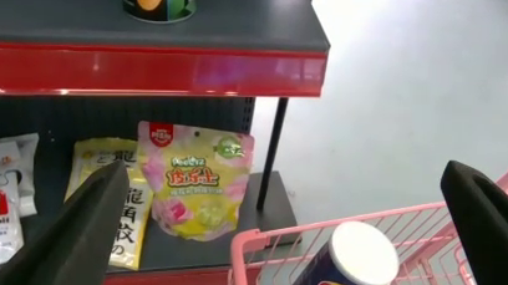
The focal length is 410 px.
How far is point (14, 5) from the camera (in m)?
0.344
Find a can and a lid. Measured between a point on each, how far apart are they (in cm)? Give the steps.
Can: pixel (350, 270), depth ≈ 36.1 cm
Lid: pixel (361, 247), depth ≈ 37.8 cm
Difference across the image ≈ 2.4 cm
Depth difference = 37.8 − 36.1 = 1.7 cm
Total distance = √(difference across the image² + depth difference²) = √(2.4² + 1.7²) = 2.9 cm
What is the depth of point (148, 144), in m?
0.597
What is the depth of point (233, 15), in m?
0.374
